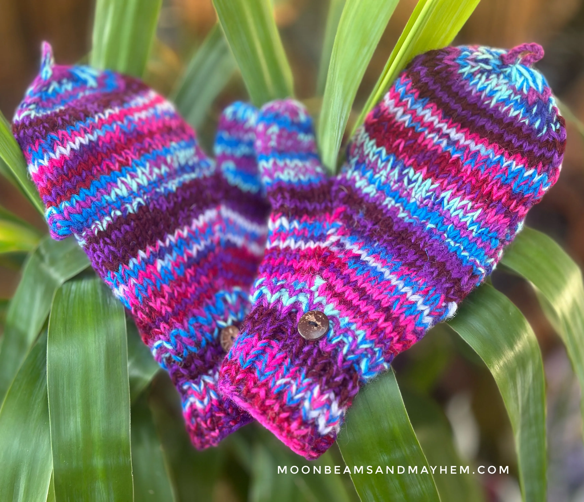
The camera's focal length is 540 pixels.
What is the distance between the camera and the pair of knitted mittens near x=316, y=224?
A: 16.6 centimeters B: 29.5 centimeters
B: 29.5 centimeters
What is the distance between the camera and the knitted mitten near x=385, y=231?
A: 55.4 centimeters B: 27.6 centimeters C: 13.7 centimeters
B: 27.6 centimeters
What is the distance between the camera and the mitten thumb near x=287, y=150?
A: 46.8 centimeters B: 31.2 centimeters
B: 31.2 centimeters
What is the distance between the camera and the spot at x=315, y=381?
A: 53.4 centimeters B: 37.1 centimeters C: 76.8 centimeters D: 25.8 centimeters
D: 25.8 centimeters
